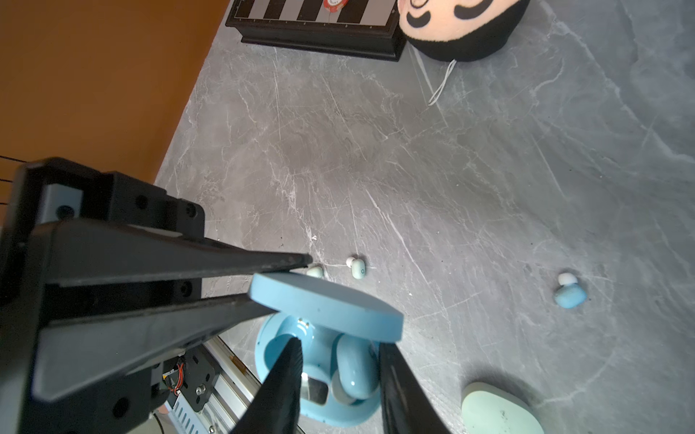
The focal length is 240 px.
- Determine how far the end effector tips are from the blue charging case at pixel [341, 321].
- About 2.7 centimeters from the blue charging case at pixel [341, 321].
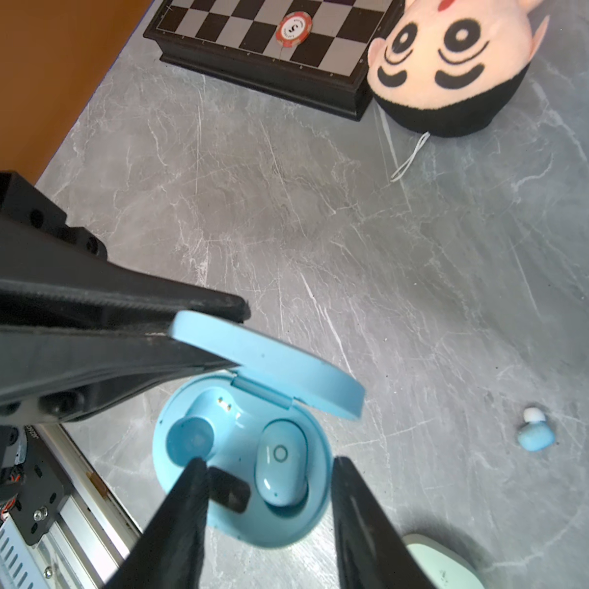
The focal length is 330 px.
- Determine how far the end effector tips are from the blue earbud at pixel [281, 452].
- About 0.7 centimeters from the blue earbud at pixel [281, 452].
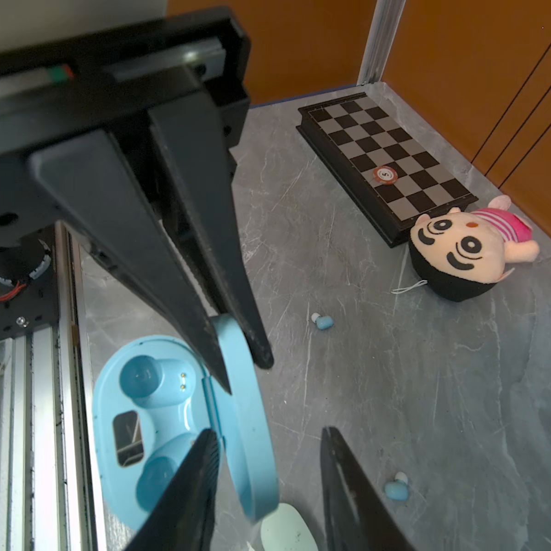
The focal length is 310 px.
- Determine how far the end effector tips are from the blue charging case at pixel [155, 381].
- About 4.5 centimeters from the blue charging case at pixel [155, 381].
